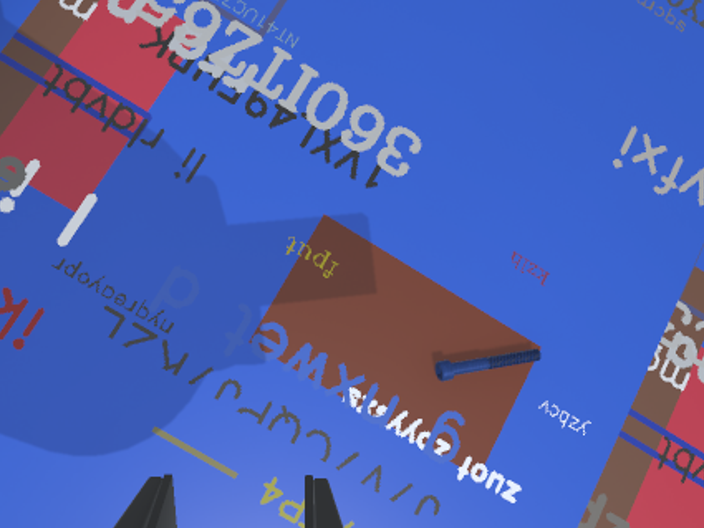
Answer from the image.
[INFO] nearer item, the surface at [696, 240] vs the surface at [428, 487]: surface at [428, 487]
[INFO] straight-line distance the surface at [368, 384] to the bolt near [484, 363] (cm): 2.7
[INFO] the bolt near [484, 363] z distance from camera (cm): 14.1
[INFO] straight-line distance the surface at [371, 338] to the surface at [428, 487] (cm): 3.6
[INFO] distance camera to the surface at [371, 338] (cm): 13.9
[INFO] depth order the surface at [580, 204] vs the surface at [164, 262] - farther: surface at [580, 204]
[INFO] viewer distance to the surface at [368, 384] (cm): 13.7
